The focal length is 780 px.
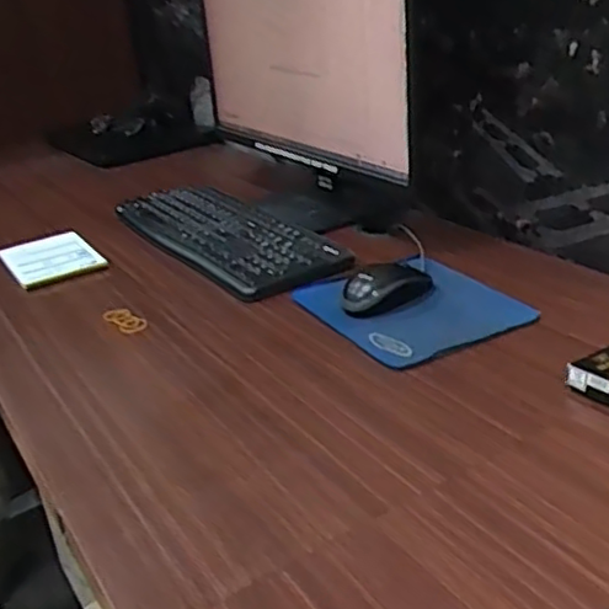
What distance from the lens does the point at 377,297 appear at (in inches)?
31.65

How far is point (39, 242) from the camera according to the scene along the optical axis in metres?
1.09

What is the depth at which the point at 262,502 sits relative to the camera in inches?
21.61

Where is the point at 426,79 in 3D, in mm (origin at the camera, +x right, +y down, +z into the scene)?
(164, -303, 1043)

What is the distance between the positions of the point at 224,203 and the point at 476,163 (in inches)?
14.78

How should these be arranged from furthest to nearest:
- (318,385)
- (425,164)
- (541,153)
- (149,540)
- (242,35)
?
(242,35), (425,164), (541,153), (318,385), (149,540)

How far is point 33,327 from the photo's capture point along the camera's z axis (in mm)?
1024

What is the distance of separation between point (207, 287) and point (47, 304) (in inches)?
9.70

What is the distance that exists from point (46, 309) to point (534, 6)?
69.4cm

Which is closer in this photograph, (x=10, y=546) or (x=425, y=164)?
(x=10, y=546)

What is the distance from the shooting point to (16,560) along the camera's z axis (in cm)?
97.7

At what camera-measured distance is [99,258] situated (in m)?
1.05

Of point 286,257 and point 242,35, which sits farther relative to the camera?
point 242,35

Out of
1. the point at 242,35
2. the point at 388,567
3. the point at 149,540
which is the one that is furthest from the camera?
the point at 242,35

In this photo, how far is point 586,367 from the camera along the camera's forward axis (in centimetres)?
62.8

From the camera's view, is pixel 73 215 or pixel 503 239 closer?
pixel 503 239

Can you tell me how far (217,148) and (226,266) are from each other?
0.81 metres

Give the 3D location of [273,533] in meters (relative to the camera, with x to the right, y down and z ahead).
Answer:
(-0.021, 0.153, 0.522)

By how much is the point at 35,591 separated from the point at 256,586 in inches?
25.91

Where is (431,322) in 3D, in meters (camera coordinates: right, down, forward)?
(0.124, 0.018, 0.759)

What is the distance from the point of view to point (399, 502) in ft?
1.74

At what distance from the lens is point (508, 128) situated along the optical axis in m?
0.94

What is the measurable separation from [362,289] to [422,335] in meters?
0.10
